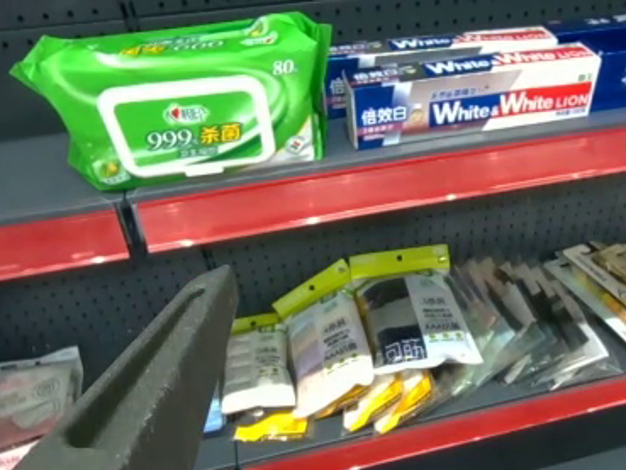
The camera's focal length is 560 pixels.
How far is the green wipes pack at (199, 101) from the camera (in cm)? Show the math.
Physical span ≈ 18.5 cm
Edge pixels: (59, 115), (321, 89)
Span in the image = √((321 − 59)² + (115 − 89)²) = 263 px
Depth = focal length × physical span ÷ span in the image = 560 × 18.5 ÷ 263 = 39.4 cm
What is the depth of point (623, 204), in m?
0.944
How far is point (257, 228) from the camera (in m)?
0.462
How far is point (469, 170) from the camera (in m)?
0.482
